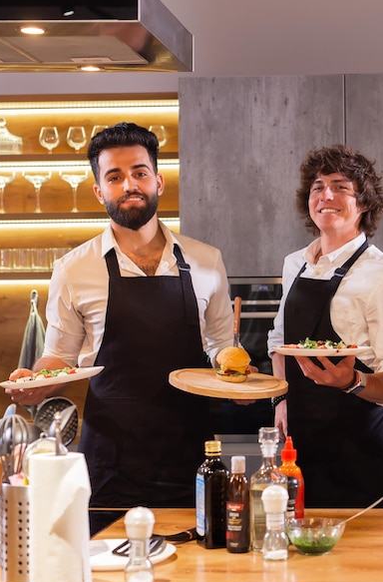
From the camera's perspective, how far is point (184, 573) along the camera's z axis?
66.5 inches

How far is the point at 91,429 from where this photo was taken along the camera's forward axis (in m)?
2.73

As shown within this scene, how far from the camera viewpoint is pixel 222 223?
421 centimetres

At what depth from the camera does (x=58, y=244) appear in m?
4.82

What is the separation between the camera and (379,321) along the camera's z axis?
107 inches

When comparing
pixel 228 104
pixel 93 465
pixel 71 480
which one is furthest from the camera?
pixel 228 104

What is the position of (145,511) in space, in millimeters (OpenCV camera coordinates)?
(-85, 402, 1587)

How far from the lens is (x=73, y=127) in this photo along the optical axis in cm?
463

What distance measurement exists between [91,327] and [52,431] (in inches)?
46.2

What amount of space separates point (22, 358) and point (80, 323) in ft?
5.35

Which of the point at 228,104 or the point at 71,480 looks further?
the point at 228,104

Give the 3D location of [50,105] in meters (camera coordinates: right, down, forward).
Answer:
(-0.76, -0.99, 4.67)

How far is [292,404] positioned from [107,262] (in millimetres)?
788

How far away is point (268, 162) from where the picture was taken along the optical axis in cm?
420

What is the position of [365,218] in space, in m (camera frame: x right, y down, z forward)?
(0.60, -0.25, 3.02)

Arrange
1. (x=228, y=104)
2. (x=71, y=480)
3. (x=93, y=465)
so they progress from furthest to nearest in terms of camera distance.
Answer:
(x=228, y=104), (x=93, y=465), (x=71, y=480)

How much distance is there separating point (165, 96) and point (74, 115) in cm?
55

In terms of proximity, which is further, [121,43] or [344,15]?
[344,15]

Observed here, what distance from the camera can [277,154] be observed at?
419 centimetres

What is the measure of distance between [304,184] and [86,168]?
1.91 meters

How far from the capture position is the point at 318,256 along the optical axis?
3.09 m

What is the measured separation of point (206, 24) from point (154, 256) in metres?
2.28

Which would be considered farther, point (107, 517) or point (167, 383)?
point (167, 383)
